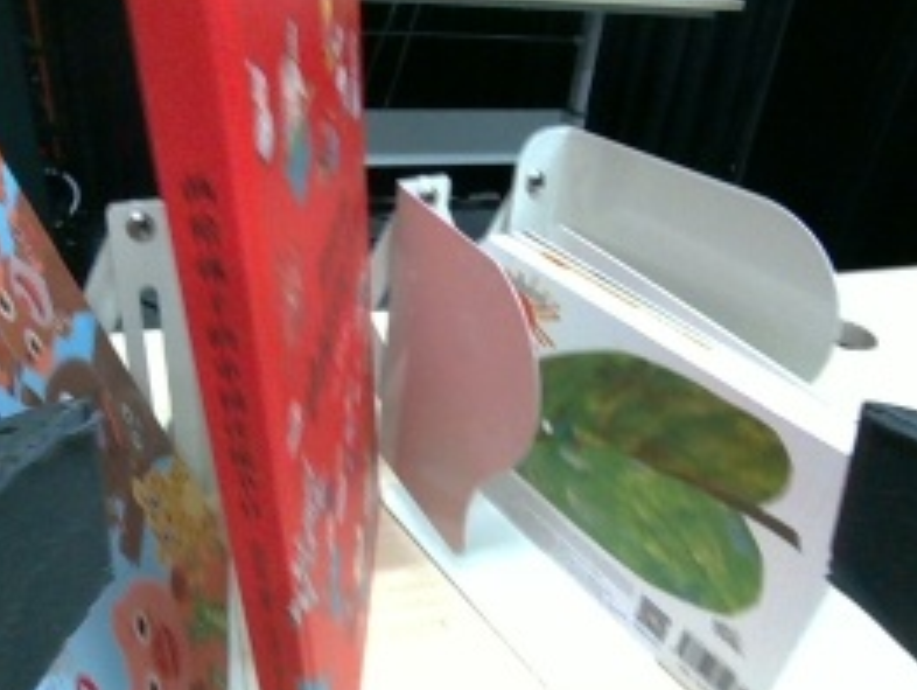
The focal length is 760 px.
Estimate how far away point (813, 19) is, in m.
1.50
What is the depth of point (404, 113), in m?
2.06
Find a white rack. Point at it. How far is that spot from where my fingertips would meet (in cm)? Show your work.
Where the fingertips would meet: pixel (471, 418), depth ~ 11.2 cm
White rack: pixel (691, 232), depth ~ 26.9 cm
Ahead = object depth - fingertip depth = 26.9 - 11.2 = 15.7 cm
Right of the fingertips ~ 9.3 cm
Down from the fingertips ~ -5.7 cm
Distance = sqrt(ahead**2 + right**2 + down**2) = sqrt(15.7**2 + 9.3**2 + (-5.7)**2) = 19.1 cm
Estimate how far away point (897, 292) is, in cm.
61.6
